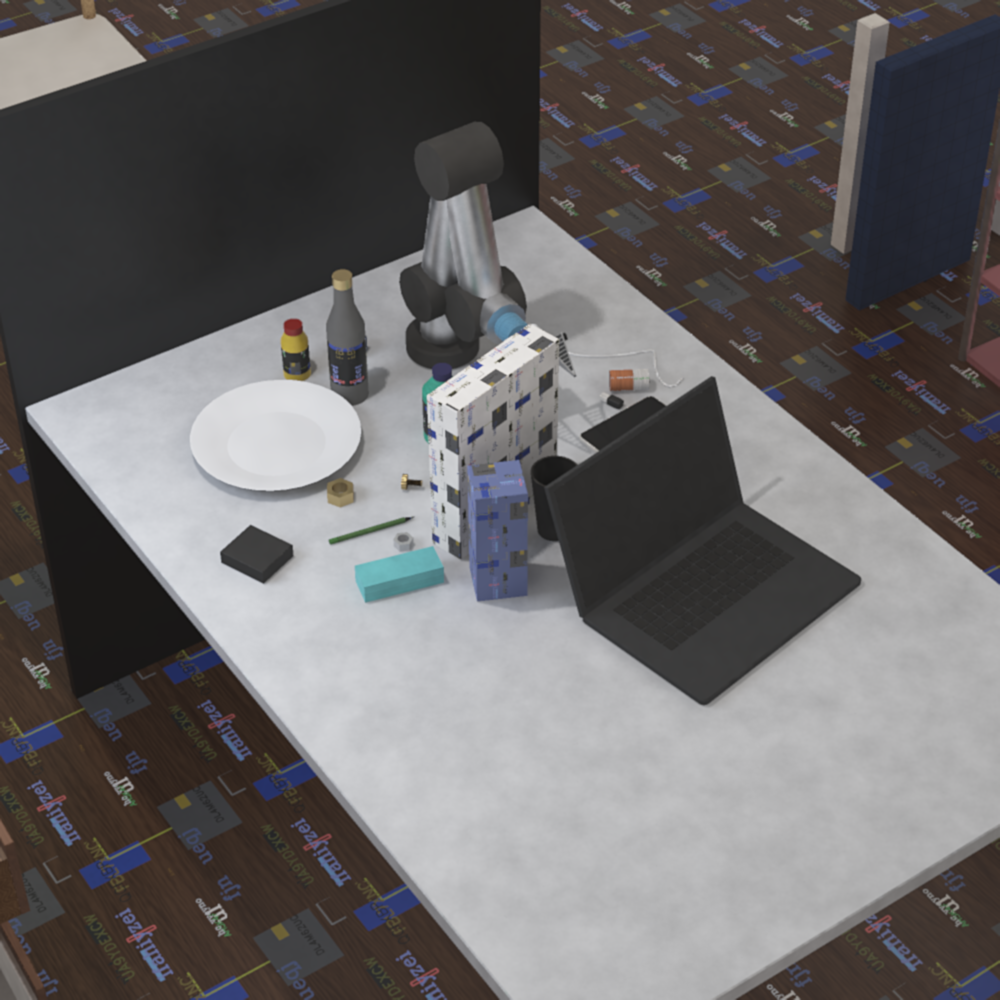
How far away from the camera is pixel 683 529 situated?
313.9 cm

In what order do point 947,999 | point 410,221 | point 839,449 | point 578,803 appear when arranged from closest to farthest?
point 578,803 → point 947,999 → point 410,221 → point 839,449

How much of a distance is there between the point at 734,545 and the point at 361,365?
2.153ft

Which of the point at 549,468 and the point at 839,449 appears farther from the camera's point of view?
the point at 839,449

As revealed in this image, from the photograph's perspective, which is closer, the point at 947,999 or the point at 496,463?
the point at 496,463

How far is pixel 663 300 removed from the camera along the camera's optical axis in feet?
15.45

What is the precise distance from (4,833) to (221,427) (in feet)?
2.86

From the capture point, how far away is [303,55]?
3.33 m

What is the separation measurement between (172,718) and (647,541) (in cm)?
111.3

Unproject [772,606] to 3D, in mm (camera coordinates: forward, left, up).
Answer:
(3052, -384, -150)

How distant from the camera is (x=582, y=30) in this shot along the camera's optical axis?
5.57 metres

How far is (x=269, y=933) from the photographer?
11.375 feet

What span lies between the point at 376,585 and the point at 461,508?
16.3 centimetres

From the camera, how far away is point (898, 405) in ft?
14.57

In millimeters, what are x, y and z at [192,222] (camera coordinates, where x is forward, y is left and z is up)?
(3388, 481, 434)

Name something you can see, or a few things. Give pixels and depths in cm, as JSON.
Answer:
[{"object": "plug", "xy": [612, 400], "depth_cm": 338.8}, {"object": "nut", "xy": [401, 544], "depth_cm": 314.7}]

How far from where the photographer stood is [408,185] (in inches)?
142.09

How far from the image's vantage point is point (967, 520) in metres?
4.18
